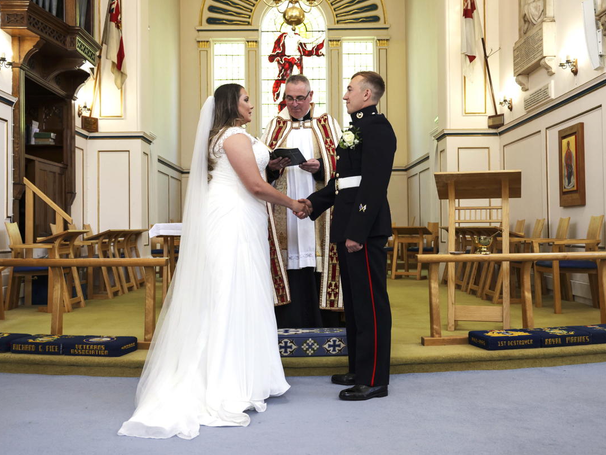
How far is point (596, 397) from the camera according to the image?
116 inches

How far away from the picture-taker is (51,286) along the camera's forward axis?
5549 millimetres

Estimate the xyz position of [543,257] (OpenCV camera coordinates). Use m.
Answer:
(1.60, 0.20, 3.86)

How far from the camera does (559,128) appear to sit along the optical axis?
6771 mm

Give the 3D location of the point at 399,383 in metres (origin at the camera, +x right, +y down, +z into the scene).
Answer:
(0.55, 0.88, 3.28)

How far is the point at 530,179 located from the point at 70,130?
20.1 ft

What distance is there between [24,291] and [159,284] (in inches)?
96.2

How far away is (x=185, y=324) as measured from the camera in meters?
2.93

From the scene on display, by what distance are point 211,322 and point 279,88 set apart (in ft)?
33.5

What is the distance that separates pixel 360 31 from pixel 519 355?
34.3 feet

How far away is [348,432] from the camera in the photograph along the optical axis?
2458 mm

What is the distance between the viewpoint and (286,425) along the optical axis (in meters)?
2.56

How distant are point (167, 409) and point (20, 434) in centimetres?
61

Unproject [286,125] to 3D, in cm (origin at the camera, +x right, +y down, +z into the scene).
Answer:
(-12, -71, 405)

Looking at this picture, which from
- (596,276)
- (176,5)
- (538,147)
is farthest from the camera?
(176,5)

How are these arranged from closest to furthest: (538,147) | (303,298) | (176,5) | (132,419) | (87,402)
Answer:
(132,419), (87,402), (303,298), (538,147), (176,5)

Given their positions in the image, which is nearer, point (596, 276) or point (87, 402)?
point (87, 402)

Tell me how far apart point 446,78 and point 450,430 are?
7.09 m

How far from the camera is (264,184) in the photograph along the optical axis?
9.88ft

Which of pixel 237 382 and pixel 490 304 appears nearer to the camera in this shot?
pixel 237 382

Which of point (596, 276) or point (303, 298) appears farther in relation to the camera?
point (596, 276)

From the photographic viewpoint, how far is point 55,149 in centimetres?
775

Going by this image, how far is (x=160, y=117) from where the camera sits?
10.4 meters
